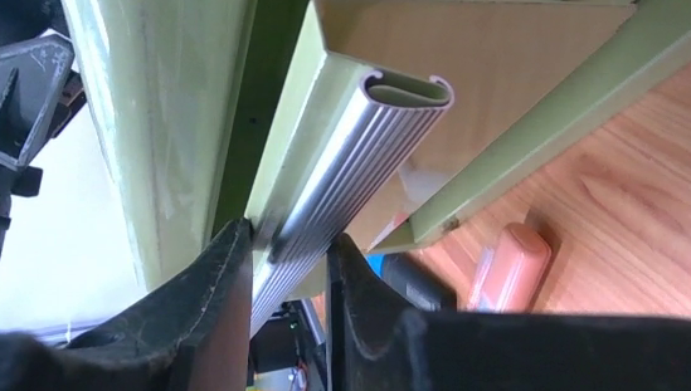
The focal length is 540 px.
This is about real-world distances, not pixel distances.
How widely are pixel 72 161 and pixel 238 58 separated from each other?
75.8cm

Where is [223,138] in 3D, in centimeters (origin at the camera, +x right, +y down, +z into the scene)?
(-3.4, -1.6, 14.7)

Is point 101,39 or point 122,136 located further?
point 122,136

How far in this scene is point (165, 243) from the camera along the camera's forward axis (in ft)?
0.684

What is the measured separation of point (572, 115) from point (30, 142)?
275mm

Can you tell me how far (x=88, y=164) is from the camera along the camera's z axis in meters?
0.782

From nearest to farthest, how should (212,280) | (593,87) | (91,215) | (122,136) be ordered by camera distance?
(212,280)
(122,136)
(593,87)
(91,215)

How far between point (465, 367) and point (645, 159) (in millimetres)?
192

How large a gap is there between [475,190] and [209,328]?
0.677ft

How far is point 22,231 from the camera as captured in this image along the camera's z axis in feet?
2.641

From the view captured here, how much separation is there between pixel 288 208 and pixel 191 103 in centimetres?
3.5

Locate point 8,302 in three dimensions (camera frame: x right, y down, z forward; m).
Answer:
(-0.561, 0.178, 0.868)

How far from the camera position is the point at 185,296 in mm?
92

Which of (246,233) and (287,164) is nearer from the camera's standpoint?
(287,164)

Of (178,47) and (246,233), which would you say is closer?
(178,47)

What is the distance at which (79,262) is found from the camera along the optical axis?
87.5 centimetres

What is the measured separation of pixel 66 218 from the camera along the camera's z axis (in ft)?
2.689

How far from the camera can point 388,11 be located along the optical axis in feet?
0.293

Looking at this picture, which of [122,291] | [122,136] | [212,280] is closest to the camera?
[212,280]

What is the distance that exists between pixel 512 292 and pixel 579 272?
0.032 m

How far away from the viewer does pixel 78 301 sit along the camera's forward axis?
91.9 cm

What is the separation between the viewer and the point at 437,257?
0.345 meters

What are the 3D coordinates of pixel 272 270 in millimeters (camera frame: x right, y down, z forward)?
(-20, 20, 144)
